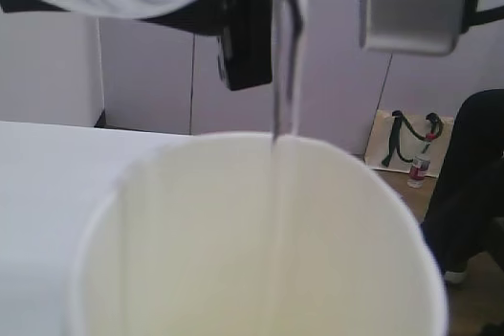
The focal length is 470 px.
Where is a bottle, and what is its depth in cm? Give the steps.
Location: (420, 165)
Edge pixels: (413, 186), (431, 134)
Size in pixels = √((431 - 413)² + (186 - 134)²) = 55 px
Physical size ≈ 24.7 cm
Depth = focal length · physical size / size in pixels = 470 · 24.7 / 55 = 211.1 cm
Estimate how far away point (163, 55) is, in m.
1.850
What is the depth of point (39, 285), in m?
0.277
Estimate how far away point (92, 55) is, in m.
1.674
